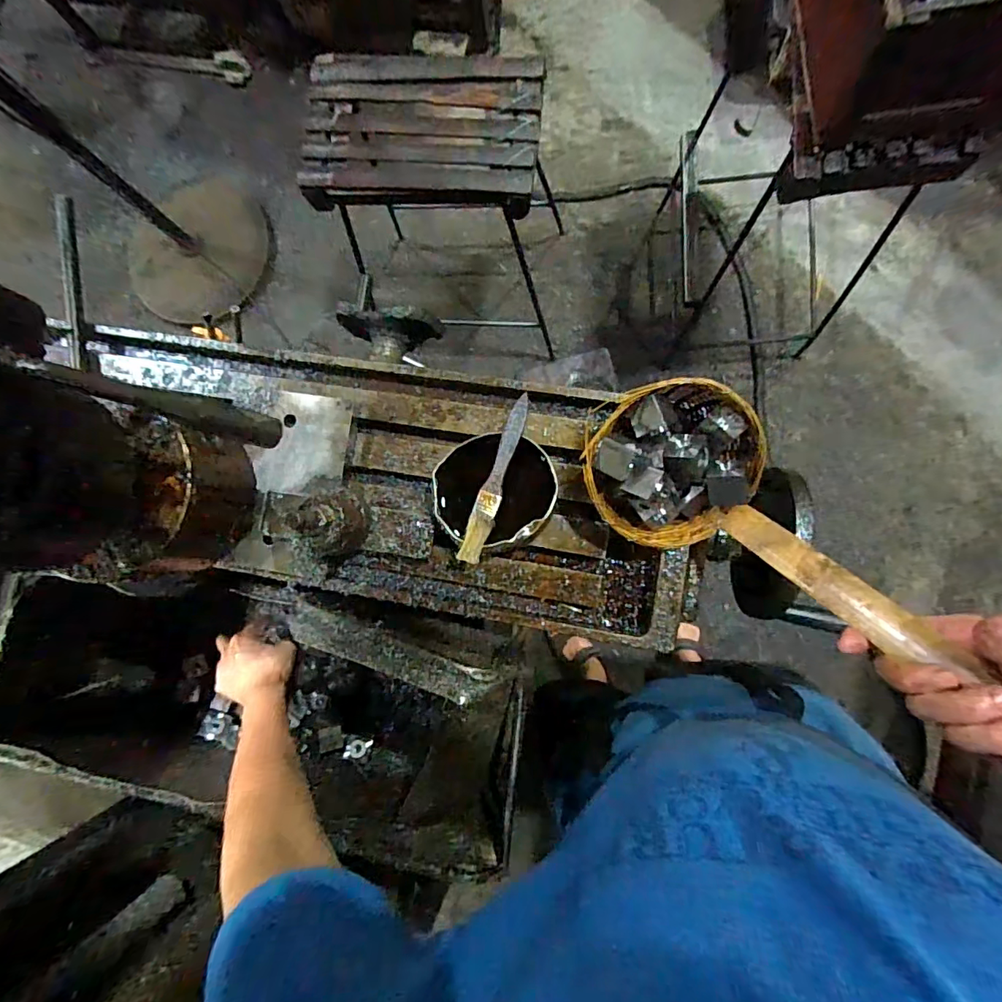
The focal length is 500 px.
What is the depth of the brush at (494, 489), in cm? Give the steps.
Edges: (524, 394), (467, 564)
Actual span across the line of sight ≈ 15.5 cm
Apparent span = √((524 − 467)² + (564 − 394)²) = 179 px
Distance from the camera = focal length × actual span ÷ apparent span = 500 × 15.5 ÷ 179 = 43.3 cm
